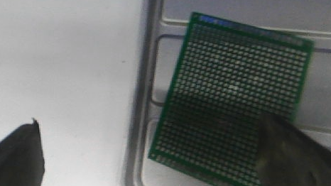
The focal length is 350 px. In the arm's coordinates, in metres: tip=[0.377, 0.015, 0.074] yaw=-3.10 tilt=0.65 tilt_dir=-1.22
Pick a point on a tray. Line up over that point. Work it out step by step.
Tray: pixel (152, 15)
Spot straight below the gripper: (179, 143)
Offset right in the picture ≈ -0.011 m
Offset up in the picture ≈ 0.069 m
Picture right, in the arm's axes = (cos(yaw), sin(yaw)) = (cos(-3.10), sin(-3.10)) = (-0.999, -0.042)
Picture up, in the arm's axes = (-sin(yaw), cos(yaw)) = (0.042, -0.999)
Move = offset right × picture right + offset up × picture up = -0.011 × (-0.999, -0.042) + 0.069 × (0.042, -0.999) = (0.014, -0.068) m
New position = tip + move = (0.377, 0.015) + (0.014, -0.068) = (0.391, -0.053) m
Distance to move = √(0.014² + (-0.068)²) = 0.069 m
Lined up before moving (within 0.02 m)? 0.069 ≥ 0.02, so no
